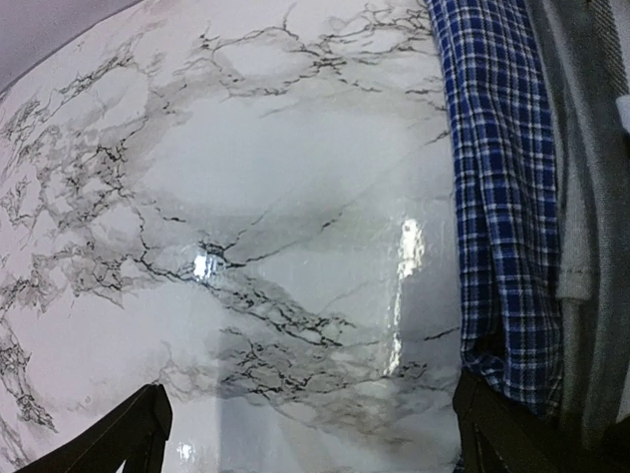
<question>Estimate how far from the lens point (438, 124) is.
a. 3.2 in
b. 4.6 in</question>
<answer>b</answer>
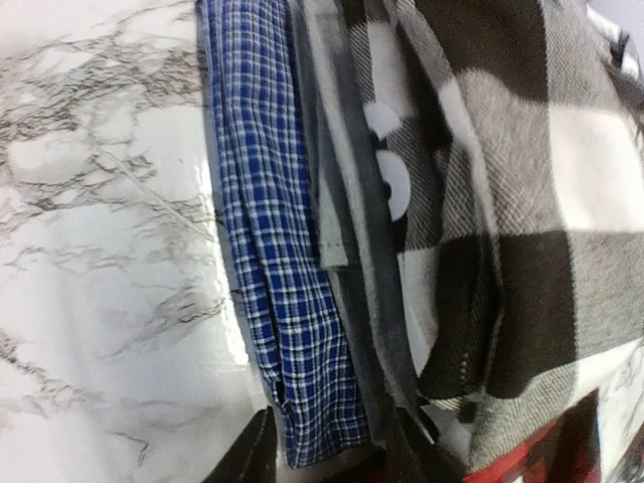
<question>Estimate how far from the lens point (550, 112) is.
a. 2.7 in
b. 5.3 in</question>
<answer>a</answer>
